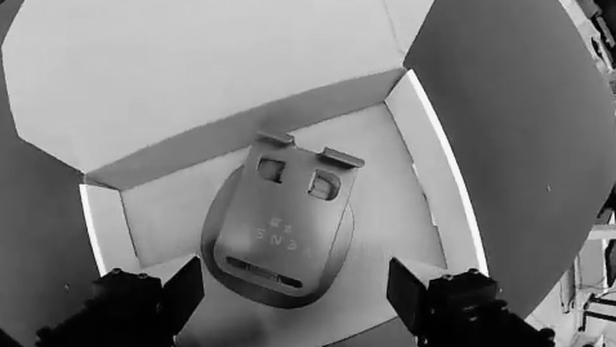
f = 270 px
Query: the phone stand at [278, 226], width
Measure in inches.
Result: Around 3.2 inches across.
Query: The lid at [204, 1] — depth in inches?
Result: Looks like 4.1 inches.
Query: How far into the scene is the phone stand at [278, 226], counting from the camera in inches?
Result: It's roughly 5.1 inches from the lens.
